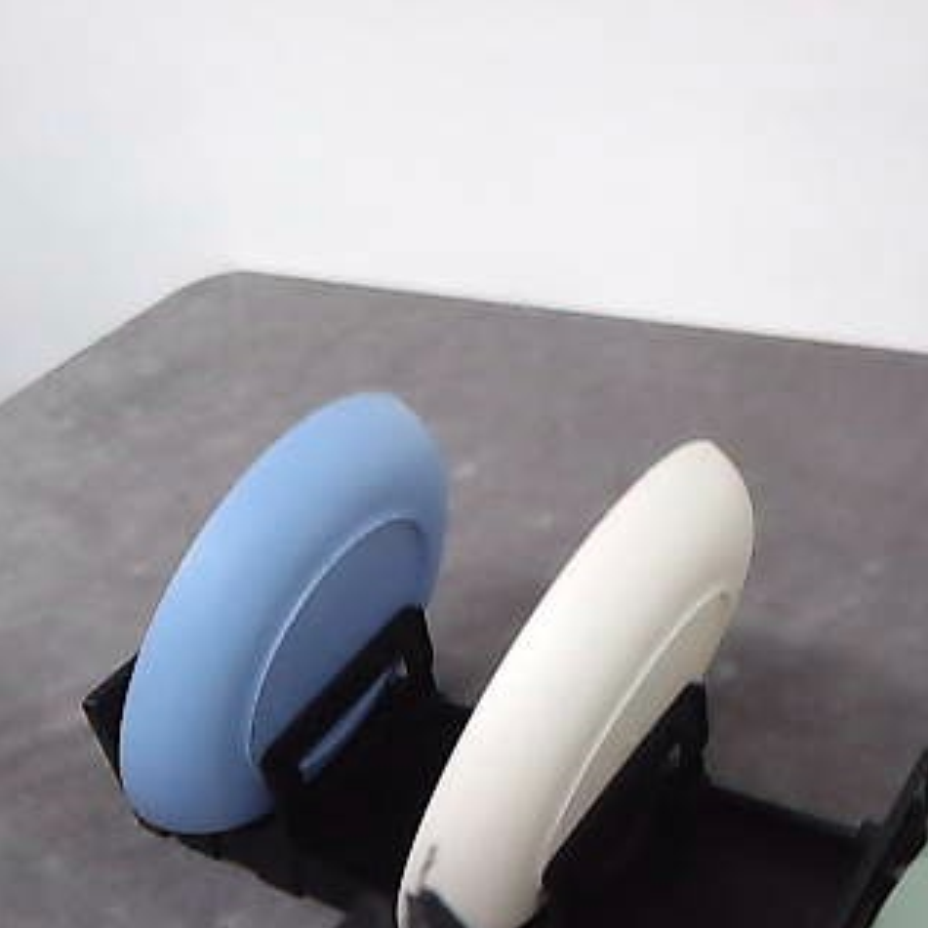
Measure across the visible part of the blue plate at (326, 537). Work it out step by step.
Actual span ~ 18.4 cm
Opposite edges: (133, 802), (420, 425)
Span in pixels = sqrt((420 - 133)**2 + (802 - 425)**2) = 474 px
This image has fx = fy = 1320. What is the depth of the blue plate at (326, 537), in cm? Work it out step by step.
Distance = focal length * actual span / span in pixels = 1320 * 18.4 / 474 = 51.2 cm
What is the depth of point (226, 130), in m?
1.034
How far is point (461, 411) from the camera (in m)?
0.853
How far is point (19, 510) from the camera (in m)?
0.888
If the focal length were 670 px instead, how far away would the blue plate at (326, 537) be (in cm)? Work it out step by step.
Distance = focal length * actual span / span in pixels = 670 * 18.4 / 474 = 26.0 cm
